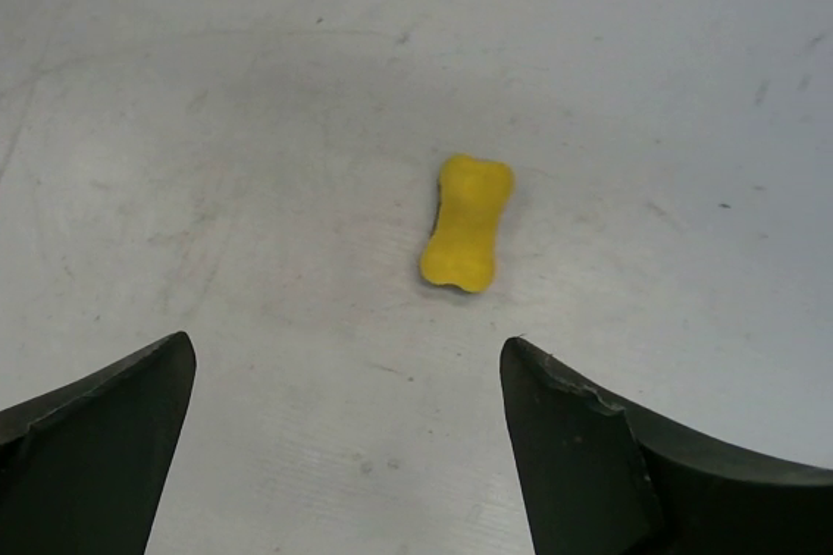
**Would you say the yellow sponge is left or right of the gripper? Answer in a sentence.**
From the hand's current position, the yellow sponge is to the right.

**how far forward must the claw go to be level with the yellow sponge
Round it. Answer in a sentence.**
The along-axis distance from the fingertips to the yellow sponge works out to 14 centimeters.

